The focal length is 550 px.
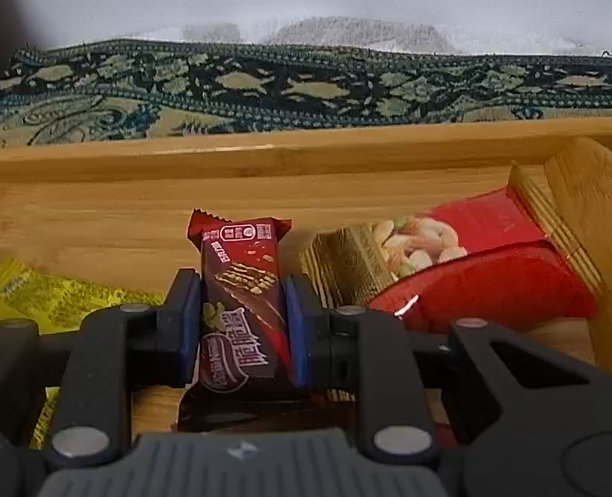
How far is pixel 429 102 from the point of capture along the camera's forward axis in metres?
0.29

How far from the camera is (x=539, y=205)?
0.566 ft

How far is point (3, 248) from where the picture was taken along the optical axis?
0.23m

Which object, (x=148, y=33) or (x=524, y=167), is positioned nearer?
(x=524, y=167)

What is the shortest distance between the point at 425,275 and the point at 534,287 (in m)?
0.04

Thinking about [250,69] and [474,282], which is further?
[250,69]

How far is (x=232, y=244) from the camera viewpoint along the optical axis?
159mm

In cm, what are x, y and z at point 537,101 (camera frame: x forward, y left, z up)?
(27.3, -12.7, 7.4)

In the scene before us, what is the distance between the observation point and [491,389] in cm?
7.4

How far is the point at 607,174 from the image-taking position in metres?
0.18

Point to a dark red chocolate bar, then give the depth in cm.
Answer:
(240, 308), 14.1 cm

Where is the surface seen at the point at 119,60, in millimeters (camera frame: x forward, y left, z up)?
(385, 141, 141)

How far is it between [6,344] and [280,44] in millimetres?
344

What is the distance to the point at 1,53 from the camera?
479 millimetres

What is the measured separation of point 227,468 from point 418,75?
0.980 ft

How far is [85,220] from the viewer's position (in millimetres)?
236

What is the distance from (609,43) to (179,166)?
1.101ft

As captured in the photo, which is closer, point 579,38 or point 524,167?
point 524,167
